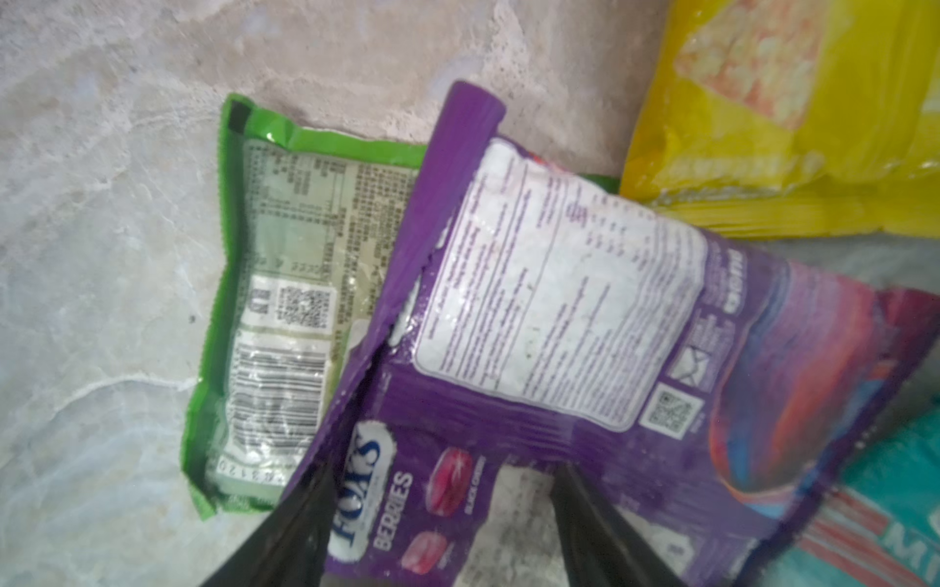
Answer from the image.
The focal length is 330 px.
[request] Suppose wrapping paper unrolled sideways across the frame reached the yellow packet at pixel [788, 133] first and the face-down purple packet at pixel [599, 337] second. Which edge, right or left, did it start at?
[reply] Right.
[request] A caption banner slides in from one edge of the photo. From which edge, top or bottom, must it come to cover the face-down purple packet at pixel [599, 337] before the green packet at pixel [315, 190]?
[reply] Bottom.
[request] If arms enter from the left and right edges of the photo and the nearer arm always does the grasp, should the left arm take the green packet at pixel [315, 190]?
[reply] Yes.
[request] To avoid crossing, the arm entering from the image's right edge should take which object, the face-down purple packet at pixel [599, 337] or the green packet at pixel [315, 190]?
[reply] The face-down purple packet.
